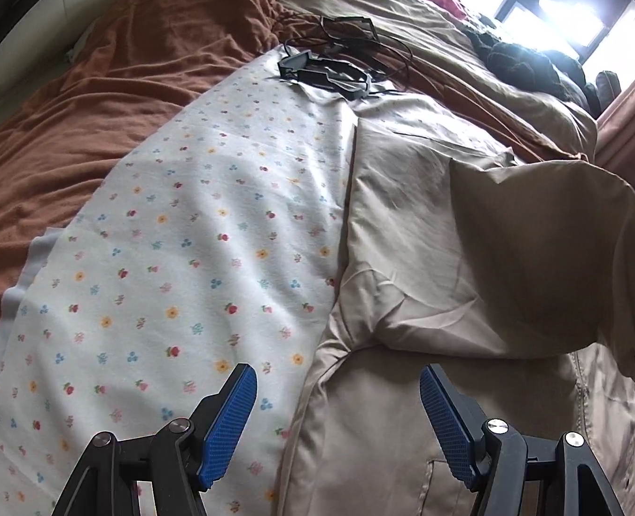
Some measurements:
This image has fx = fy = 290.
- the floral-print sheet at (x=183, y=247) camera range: 0.18 meters
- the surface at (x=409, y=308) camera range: 0.18 meters
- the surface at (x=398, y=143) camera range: 0.32 meters
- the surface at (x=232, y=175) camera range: 0.23 meters
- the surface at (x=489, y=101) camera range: 0.53 meters
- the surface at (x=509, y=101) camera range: 0.56 meters
